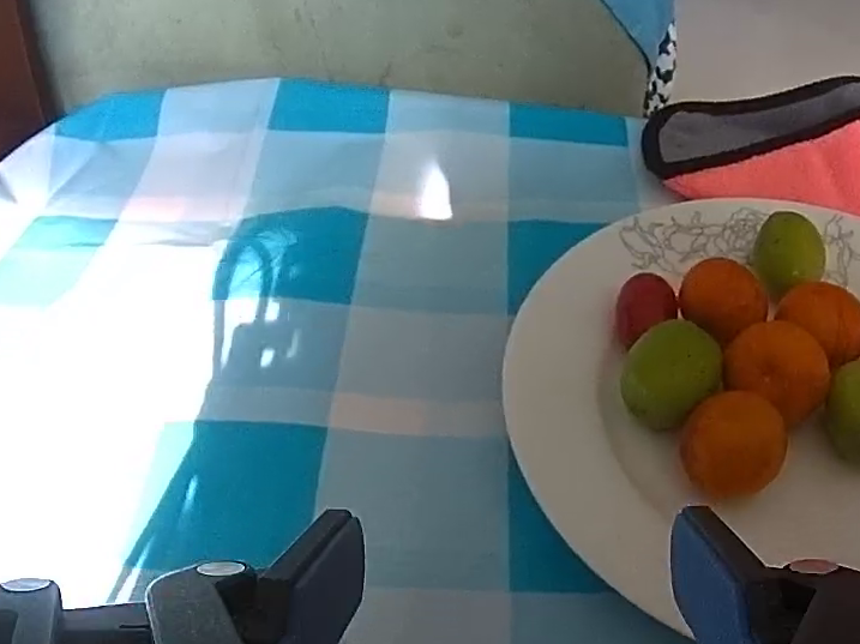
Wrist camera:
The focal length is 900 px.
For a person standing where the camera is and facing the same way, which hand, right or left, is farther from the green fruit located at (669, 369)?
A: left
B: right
A
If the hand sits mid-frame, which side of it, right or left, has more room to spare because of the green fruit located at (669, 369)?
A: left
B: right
A
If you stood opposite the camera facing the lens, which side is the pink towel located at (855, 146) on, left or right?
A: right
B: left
B
